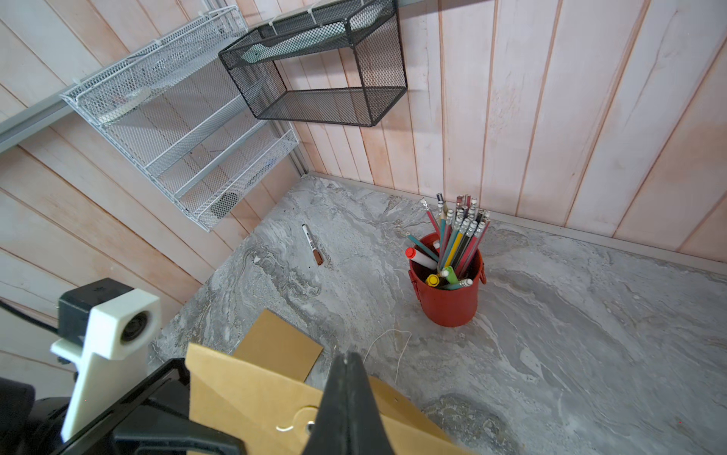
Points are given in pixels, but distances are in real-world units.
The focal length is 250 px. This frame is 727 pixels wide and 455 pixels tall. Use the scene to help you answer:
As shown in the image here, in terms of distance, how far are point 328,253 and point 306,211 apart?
177mm

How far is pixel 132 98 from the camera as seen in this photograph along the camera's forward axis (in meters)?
0.424

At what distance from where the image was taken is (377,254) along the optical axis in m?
0.554

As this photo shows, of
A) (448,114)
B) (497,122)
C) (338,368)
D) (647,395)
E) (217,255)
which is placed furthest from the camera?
(217,255)

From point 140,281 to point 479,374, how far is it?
72.3 cm

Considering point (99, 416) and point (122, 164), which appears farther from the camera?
point (122, 164)

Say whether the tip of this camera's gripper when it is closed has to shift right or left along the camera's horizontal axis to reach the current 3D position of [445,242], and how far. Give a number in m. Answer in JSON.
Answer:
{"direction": "right", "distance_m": 0.133}

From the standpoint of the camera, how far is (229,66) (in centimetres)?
51.1

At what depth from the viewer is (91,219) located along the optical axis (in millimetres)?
513

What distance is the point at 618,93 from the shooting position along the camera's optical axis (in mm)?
324

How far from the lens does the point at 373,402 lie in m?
0.070

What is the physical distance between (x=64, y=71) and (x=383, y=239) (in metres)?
0.655

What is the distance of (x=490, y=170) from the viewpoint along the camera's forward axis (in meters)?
0.501

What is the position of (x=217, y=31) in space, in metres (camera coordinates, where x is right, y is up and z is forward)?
(-0.279, 0.381, 0.538)

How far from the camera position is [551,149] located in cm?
41.2

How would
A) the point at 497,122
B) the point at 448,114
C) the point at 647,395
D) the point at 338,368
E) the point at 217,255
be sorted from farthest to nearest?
1. the point at 217,255
2. the point at 448,114
3. the point at 497,122
4. the point at 647,395
5. the point at 338,368

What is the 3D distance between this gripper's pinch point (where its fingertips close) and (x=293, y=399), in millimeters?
76

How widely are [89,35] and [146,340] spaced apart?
58.7cm

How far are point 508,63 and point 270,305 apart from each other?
0.599 meters

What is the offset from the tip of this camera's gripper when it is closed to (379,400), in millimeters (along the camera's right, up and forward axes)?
(39, -159, 229)

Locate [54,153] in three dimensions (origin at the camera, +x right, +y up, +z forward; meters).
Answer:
(-0.530, 0.119, 0.457)

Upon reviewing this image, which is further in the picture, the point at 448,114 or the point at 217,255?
the point at 217,255

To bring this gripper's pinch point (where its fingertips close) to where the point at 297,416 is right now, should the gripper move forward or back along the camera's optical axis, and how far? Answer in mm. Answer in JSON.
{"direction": "forward", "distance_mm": 55}

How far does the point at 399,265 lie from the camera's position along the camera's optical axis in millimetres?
518

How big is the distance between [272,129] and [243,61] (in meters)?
0.221

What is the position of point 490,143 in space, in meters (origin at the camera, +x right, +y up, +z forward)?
(0.262, 0.138, 0.468)

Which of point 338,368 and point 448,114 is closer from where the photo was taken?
point 338,368
